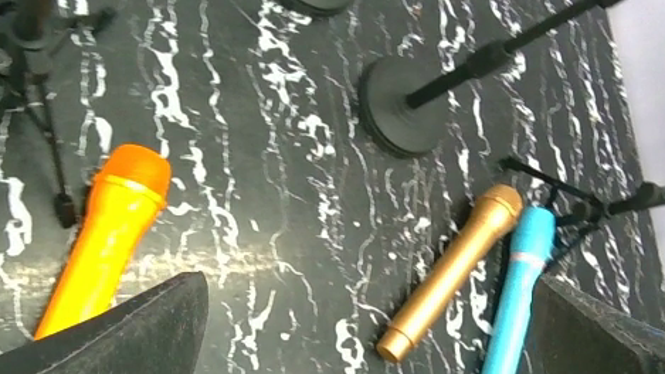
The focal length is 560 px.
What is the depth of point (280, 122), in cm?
49.8
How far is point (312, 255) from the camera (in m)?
0.489
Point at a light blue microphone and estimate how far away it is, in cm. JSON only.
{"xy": [535, 233], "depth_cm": 61.3}
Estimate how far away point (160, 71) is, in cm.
44.3
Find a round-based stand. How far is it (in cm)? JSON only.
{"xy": [406, 131], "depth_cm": 56.3}
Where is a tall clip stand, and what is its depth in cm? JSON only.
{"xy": [21, 27], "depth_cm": 29.2}
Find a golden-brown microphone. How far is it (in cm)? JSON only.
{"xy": [496, 208], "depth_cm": 57.9}
